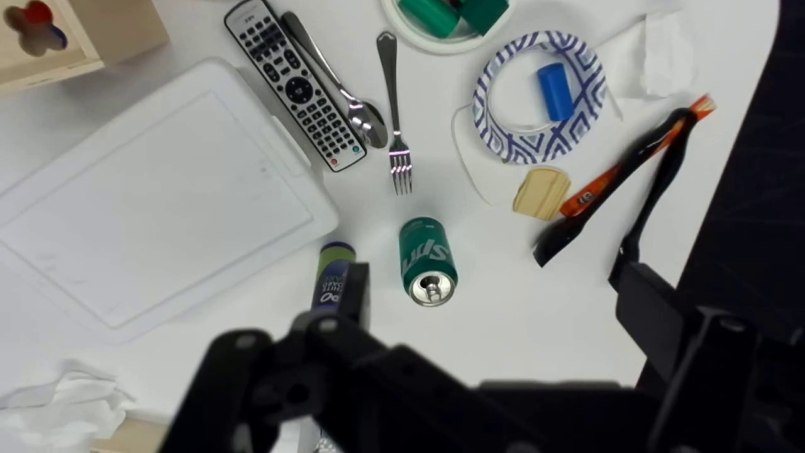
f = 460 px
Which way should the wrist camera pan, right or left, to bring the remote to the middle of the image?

left

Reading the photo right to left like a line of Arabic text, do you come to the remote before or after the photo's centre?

after

